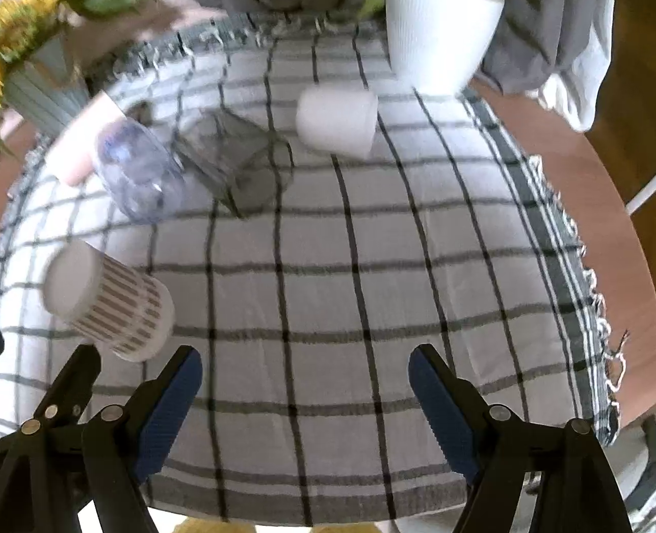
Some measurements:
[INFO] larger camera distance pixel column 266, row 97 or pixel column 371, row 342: Pixel column 266, row 97
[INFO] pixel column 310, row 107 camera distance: 24.8 centimetres
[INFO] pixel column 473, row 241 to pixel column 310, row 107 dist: 18.3 centimetres
